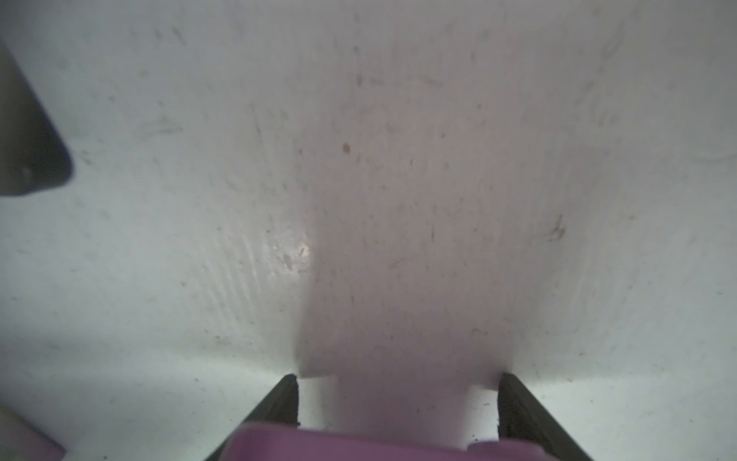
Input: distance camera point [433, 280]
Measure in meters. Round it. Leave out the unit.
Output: 0.08
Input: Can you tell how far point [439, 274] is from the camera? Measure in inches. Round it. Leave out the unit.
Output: 3
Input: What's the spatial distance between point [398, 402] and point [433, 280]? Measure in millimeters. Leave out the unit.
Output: 61
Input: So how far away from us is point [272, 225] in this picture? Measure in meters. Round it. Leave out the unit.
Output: 0.07
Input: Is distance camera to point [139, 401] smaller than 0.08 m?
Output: no
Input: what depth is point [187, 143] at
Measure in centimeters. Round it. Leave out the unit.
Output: 6
